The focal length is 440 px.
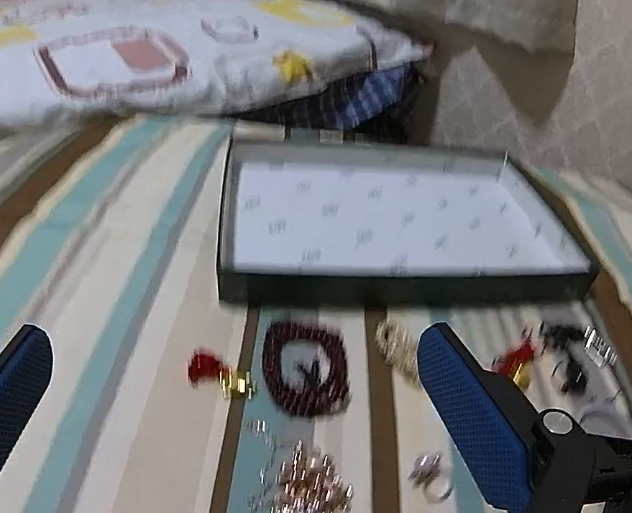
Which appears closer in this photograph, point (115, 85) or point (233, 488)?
point (233, 488)

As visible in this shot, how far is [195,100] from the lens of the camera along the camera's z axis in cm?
67.1

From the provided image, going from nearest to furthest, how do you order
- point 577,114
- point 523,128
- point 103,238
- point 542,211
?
point 103,238 → point 542,211 → point 577,114 → point 523,128

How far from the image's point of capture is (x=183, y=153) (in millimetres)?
466

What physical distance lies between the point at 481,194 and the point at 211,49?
57.0cm

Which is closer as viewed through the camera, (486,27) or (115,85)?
(115,85)

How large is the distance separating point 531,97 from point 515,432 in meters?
1.06

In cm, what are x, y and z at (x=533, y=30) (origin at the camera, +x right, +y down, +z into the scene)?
(48.0, -44.5, 76.0)

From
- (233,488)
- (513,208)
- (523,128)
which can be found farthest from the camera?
(523,128)

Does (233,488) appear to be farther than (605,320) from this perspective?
No

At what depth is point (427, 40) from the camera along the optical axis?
104.0 cm

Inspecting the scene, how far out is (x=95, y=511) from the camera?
0.575ft

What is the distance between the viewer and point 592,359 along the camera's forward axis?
0.992ft

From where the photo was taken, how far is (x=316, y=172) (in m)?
0.46

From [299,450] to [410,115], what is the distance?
110.1 centimetres

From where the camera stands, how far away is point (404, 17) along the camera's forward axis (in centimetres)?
104.7

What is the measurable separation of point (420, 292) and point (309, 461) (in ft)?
0.48

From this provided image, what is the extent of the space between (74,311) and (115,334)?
1.49 inches

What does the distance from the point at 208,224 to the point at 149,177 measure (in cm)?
10.2

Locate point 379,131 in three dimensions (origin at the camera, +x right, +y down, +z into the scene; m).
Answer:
(0.169, -0.317, 1.103)

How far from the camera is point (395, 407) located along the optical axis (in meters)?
0.26

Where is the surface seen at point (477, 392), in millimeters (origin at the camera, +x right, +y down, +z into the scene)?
(36, 30, 90)

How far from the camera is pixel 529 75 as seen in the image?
2.956 feet
